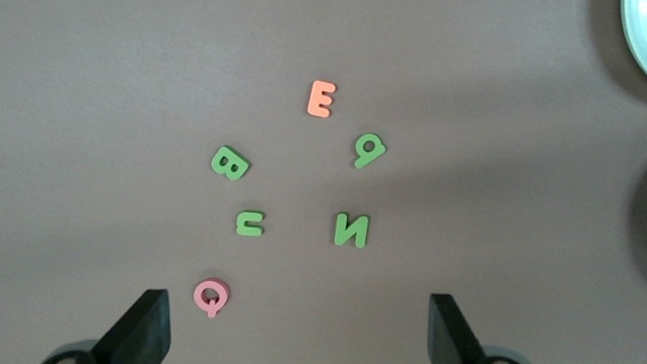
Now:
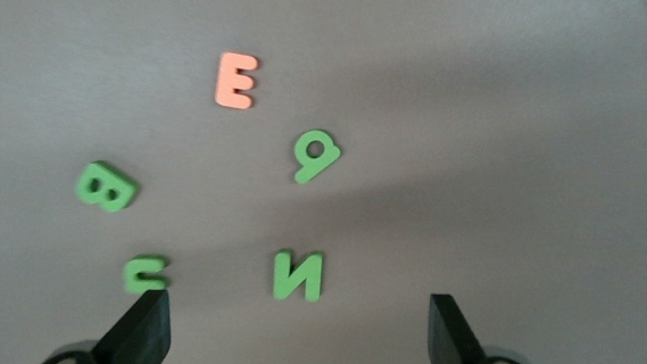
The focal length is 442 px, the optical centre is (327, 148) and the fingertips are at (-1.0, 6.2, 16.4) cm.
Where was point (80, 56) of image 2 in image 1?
[220, 77]
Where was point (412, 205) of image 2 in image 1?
[431, 188]
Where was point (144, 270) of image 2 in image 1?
[250, 219]
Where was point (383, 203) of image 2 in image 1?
[412, 185]
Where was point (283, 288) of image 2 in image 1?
[340, 237]
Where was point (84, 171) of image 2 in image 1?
[217, 151]
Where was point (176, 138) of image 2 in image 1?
[278, 133]
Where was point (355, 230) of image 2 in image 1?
[391, 202]
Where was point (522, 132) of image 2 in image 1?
[507, 143]
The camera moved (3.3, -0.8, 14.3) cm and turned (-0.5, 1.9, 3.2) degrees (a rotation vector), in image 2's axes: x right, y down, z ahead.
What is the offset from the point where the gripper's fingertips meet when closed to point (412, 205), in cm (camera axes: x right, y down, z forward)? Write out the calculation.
In image 1: (431, 188)
Lens distortion: small
Without the rotation = (431, 188) rotated by (0.5, -1.9, -3.2) degrees = (418, 178)
Parallax in y = 178 - 205 = -27 px
Pixels from centre = 178 - 148 = 30 px
Depth = (focal length · move down - pixels from centre · move ahead) / parallax = (442 · (-0.8) - 30 · 14.3) / (-27) = (-353.6 - 429) / (-27) = -782.6 / (-27) = 29.0 cm
Right of the camera = (x - centre x) · depth / focal length = (412 - 327) · 29.0 / 442 = 5.6 cm
Down from the camera = (y - centre y) · depth / focal length = (205 - 148) · 29.0 / 442 = 3.7 cm
Offset = (right, down, depth) - fingertips = (5.6, 3.7, 29.0) - (-1.0, 6.2, 16.4) = (6.6, -2.5, 12.6) cm
Would closing now pinch that exact spot? no
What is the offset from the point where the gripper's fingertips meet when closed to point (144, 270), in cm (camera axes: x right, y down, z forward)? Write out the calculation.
In image 1: (250, 219)
Lens distortion: small
Without the rotation = (250, 219) rotated by (0.5, -1.9, -3.2) degrees = (239, 220)
Parallax in x = 239 - 144 = 95 px
Pixels from centre = 239 - 327 = -88 px
Depth = (focal length · move right - pixels from centre · move ahead) / parallax = (442 · 3.3 - (-88) · 14.3) / 95 = (1458.6 - (-1258.4)) / 95 = 2717 / 95 = 28.6 cm
Right of the camera = (x - centre x) · depth / focal length = (144 - 327) · 28.6 / 442 = -11.8 cm
Down from the camera = (y - centre y) · depth / focal length = (270 - 148) · 28.6 / 442 = 7.9 cm
Offset = (right, down, depth) - fingertips = (-11.8, 7.9, 28.6) - (-1.0, 6.2, 16.4) = (-10.8, 1.7, 12.2) cm
Would closing now pinch that exact spot? no
